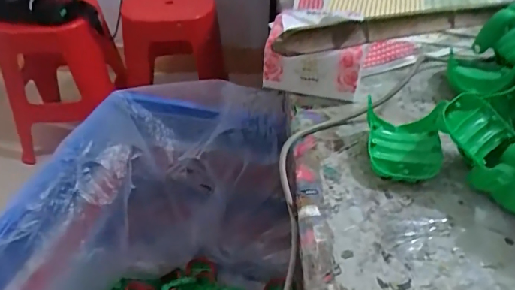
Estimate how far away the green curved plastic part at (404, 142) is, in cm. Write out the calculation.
Edges: (368, 95), (436, 174)
Real size: about 11.4 cm
Apparent size = sqrt((436 - 368)^2 + (174 - 95)^2) = 104 px
Focal length: about 420 px
Distance = focal length * real size / apparent size = 420 * 11.4 / 104 = 46.0 cm
